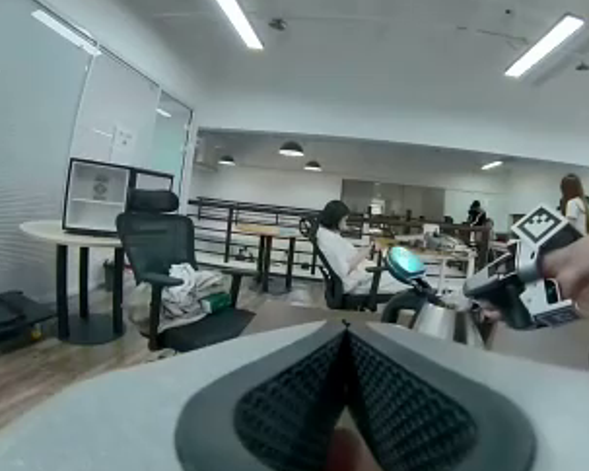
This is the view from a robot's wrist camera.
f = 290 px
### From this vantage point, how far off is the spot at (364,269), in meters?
2.33

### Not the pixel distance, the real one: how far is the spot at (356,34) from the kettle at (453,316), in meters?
4.41

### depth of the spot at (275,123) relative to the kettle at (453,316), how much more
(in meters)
3.81

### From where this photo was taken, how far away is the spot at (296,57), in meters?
4.06

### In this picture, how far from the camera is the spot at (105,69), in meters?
2.47

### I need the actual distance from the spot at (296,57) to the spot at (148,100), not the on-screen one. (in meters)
2.29

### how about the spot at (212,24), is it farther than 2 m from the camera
Yes

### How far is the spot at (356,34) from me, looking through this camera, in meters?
3.55

